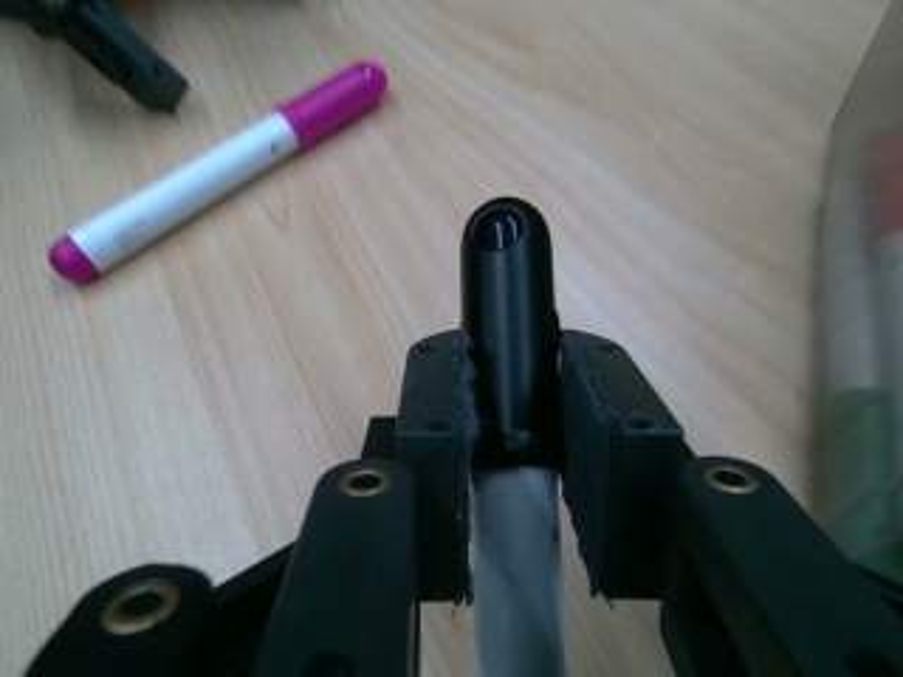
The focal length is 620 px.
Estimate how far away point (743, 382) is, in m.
0.177
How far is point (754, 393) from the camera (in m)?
0.175
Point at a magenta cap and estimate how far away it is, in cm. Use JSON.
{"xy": [334, 105], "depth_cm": 22.5}
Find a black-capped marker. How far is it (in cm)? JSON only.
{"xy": [509, 303], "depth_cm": 10.7}
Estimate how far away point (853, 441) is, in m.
0.148
